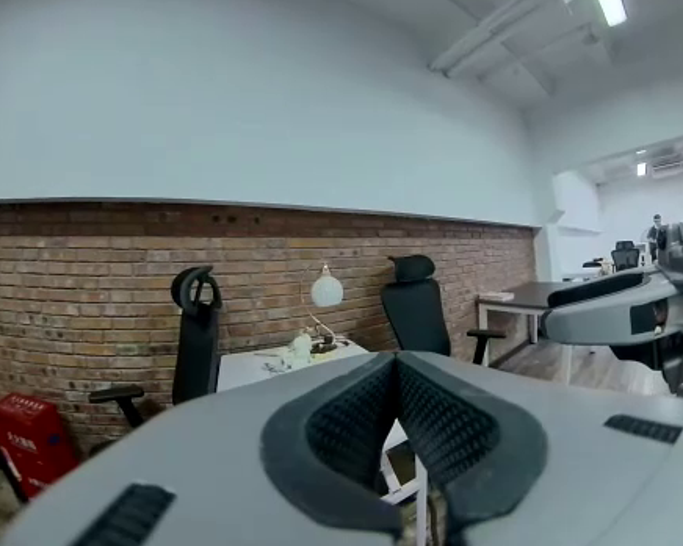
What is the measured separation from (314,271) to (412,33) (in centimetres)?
209.3

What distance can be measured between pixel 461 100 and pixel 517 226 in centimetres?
142.8

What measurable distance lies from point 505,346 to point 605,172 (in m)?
5.114

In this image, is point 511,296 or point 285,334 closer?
point 285,334

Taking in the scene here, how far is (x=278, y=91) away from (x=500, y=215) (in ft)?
6.513

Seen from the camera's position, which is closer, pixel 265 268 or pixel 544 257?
pixel 265 268

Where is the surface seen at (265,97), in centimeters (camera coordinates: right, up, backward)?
(-41.2, 83.7, -98.3)

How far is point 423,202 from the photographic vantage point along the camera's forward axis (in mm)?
1398

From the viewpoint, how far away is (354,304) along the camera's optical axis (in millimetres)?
1372

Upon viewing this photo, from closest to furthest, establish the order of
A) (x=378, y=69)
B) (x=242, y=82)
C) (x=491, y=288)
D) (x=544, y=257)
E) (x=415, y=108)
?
(x=242, y=82)
(x=378, y=69)
(x=415, y=108)
(x=491, y=288)
(x=544, y=257)

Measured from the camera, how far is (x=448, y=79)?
1497 millimetres

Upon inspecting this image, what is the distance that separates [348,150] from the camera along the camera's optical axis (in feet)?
3.863

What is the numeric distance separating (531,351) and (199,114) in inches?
137.17

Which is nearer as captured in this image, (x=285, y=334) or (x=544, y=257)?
(x=285, y=334)

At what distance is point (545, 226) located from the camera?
7.172 feet

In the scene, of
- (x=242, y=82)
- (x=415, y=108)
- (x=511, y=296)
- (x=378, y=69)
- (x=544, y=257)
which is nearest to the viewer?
(x=242, y=82)

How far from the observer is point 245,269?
114.4 centimetres

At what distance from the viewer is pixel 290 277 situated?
1230 millimetres

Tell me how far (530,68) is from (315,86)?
95.62 inches

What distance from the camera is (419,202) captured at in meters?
1.381

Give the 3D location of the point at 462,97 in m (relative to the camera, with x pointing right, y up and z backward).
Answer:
(1.033, 1.572, -1.576)

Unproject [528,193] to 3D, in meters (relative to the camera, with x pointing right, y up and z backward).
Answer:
(2.106, 0.877, -2.054)

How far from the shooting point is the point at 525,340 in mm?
2339
